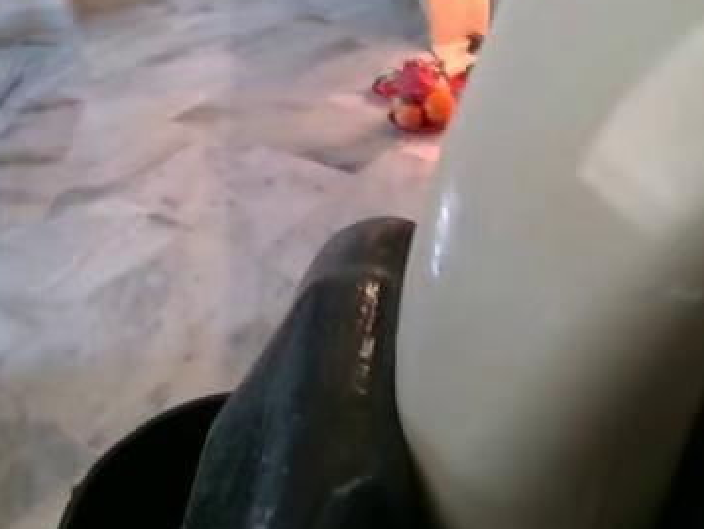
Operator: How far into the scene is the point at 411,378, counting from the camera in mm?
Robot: 63
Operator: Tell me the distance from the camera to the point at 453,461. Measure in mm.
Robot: 61
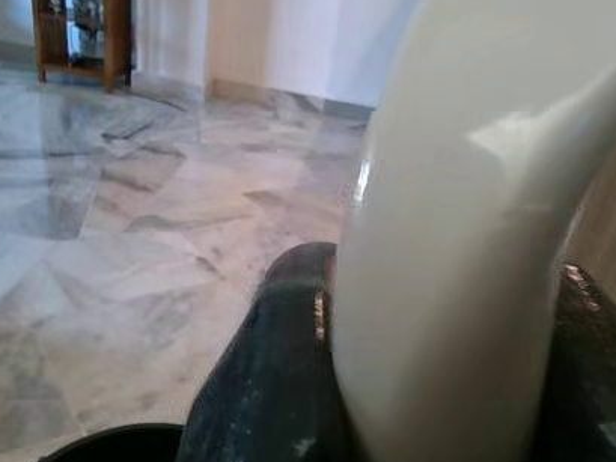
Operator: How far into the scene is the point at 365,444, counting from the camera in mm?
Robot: 58
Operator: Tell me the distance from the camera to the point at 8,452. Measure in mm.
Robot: 979
